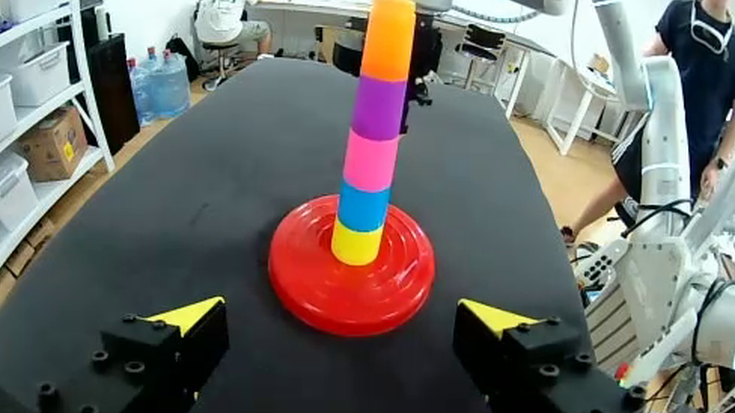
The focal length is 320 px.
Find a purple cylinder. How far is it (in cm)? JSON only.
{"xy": [377, 116], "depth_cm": 21.9}
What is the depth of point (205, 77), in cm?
245.1
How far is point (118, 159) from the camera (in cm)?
149.5
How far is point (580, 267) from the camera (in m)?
1.046
